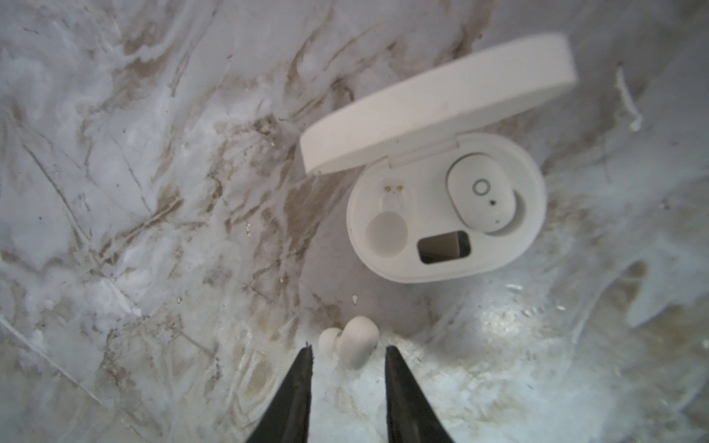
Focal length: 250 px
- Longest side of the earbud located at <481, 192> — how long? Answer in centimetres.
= 2.2
